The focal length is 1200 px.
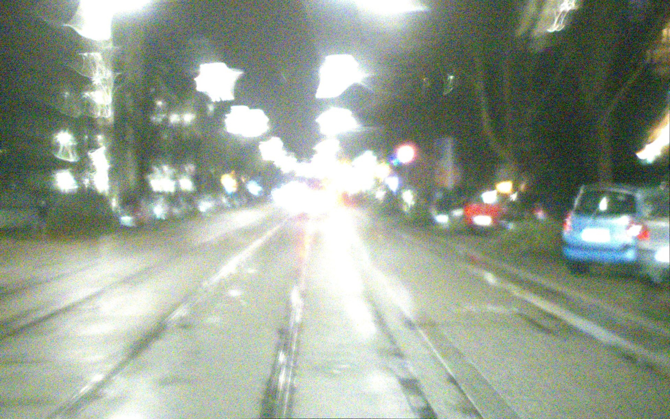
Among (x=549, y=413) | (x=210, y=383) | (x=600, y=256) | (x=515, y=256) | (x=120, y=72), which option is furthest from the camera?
(x=120, y=72)

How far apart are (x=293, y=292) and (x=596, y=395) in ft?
29.5

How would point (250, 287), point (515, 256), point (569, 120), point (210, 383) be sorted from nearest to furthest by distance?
point (210, 383) < point (250, 287) < point (515, 256) < point (569, 120)

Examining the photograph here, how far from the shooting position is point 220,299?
629 inches

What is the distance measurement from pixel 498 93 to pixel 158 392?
34473mm

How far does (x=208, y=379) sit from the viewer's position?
970 cm

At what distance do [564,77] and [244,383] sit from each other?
3993 cm

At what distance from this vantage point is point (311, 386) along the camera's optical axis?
927 centimetres

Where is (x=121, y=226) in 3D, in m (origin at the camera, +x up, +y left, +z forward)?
(-0.89, 9.16, 51.85)

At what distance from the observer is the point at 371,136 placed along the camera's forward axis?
5539 centimetres

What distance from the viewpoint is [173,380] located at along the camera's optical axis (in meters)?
9.54

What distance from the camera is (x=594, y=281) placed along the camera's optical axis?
66.4 feet

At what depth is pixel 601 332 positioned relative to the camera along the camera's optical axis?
1284 cm

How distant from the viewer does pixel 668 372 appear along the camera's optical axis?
10.0 metres

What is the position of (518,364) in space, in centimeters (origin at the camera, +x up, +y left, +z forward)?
(-140, -164, 1058)

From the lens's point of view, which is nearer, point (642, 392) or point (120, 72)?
point (642, 392)

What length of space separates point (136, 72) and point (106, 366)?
43.8 metres

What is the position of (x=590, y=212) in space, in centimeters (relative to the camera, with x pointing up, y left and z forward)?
(-12, -443, 2054)

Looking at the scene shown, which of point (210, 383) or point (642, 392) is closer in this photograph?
point (642, 392)

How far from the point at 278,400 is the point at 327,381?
98cm

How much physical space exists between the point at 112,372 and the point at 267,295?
704cm

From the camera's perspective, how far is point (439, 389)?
30.3 feet

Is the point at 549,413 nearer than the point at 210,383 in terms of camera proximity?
Yes
